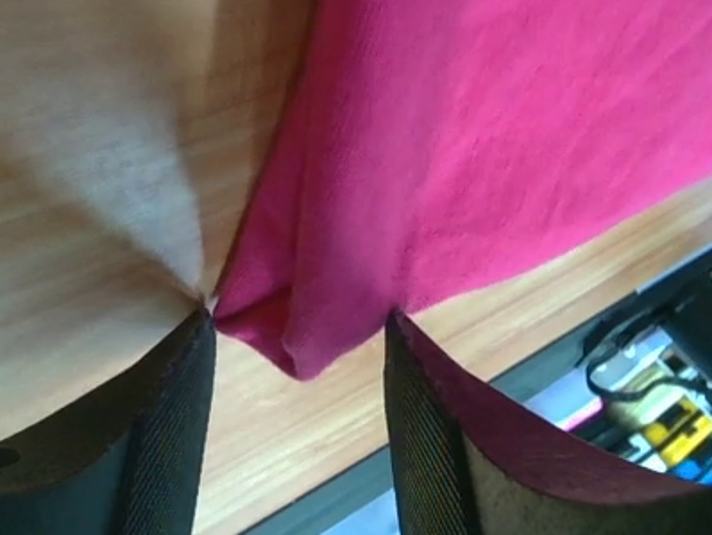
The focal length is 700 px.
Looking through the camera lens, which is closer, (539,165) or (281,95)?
(281,95)

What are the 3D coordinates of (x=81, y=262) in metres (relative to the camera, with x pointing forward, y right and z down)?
(0.107, -0.043, -0.001)

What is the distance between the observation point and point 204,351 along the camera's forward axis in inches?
5.05

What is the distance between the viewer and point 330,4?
9.2 cm

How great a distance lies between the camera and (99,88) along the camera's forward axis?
8.3 centimetres

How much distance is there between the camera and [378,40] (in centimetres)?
9.8

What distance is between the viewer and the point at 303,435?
10.68 inches

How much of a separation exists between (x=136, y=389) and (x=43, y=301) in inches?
0.96

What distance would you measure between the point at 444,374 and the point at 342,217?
0.114 feet

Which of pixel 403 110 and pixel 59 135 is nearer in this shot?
pixel 59 135

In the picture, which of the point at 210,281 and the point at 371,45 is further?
the point at 210,281

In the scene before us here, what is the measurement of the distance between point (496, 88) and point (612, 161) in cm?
7.1

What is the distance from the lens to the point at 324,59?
0.099m

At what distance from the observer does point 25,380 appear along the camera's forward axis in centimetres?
12.4

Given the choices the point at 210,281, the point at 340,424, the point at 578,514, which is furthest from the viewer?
the point at 340,424

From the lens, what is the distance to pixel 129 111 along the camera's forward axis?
8.9 cm

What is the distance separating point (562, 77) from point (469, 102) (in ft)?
0.085

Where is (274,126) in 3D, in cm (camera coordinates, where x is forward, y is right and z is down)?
(11.0, -1.3, -2.3)

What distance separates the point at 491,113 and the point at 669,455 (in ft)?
13.655

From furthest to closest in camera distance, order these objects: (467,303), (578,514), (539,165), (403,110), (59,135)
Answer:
1. (467,303)
2. (539,165)
3. (403,110)
4. (59,135)
5. (578,514)

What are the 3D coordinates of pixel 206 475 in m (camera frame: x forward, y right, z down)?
(0.239, -0.051, 0.071)

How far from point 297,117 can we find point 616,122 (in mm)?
97

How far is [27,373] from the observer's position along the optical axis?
12.3 cm
